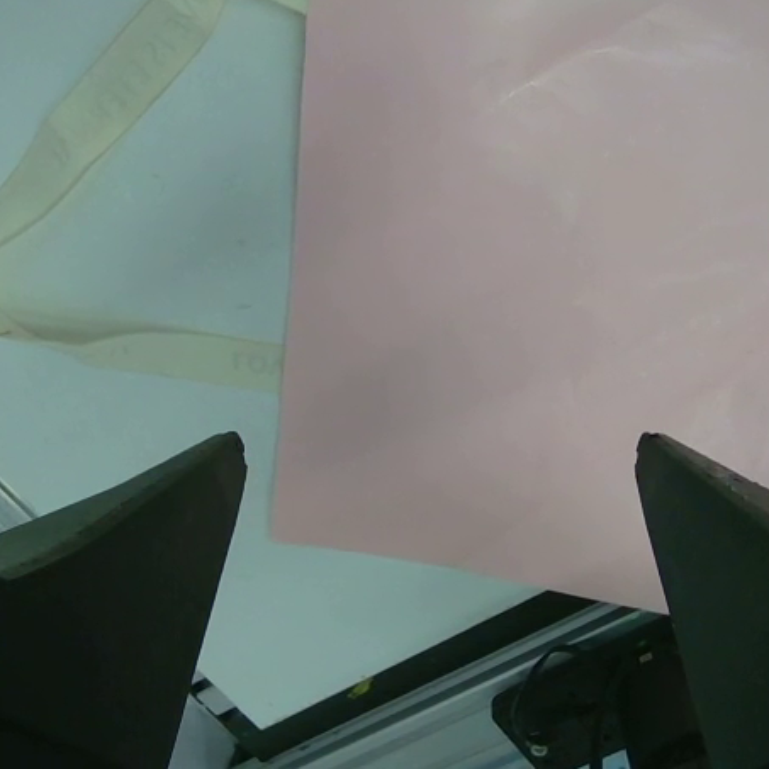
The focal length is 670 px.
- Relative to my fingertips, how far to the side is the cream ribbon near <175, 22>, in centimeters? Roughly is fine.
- 11 cm left.
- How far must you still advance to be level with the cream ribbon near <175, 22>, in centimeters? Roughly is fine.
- About 19 cm.
